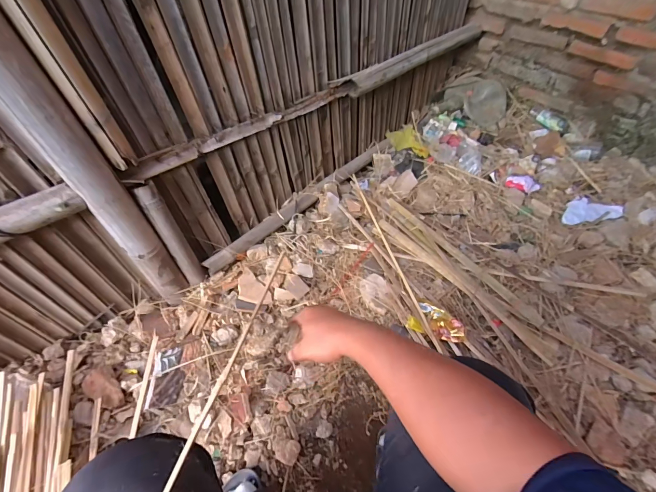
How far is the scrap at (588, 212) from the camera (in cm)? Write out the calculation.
Edges: (561, 217), (623, 207)
True span ≈ 20.2 cm
Apparent span = √((623 − 561)² + (217 − 207)²) = 63 px
Focal length ≈ 330 px
Distance from the camera = focal length × true span / apparent span = 330 × 20.2 / 63 = 105.8 cm
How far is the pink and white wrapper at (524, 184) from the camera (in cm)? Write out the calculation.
Edges: (507, 177), (540, 189)
True span ≈ 12.1 cm
Apparent span = √((540 − 507)² + (189 − 177)²) = 35 px
Distance from the camera = focal length × true span / apparent span = 330 × 12.1 / 35 = 114.1 cm
